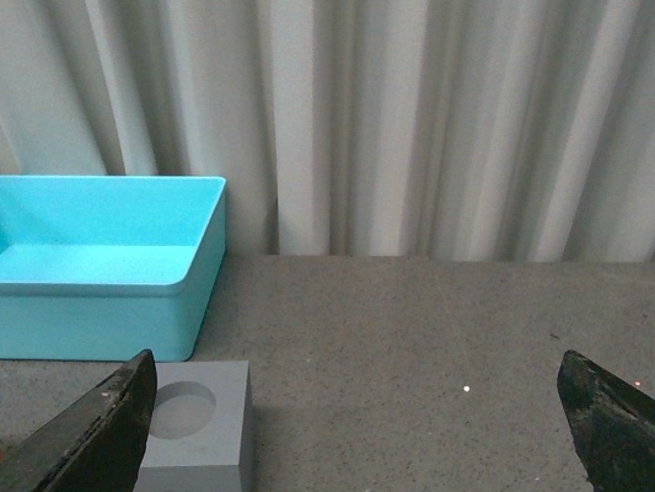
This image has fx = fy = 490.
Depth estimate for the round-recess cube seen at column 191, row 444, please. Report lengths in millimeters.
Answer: About 299mm from the camera.
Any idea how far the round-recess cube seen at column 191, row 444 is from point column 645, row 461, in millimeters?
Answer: I get 275mm.
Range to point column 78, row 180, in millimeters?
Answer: I'd say 607mm.
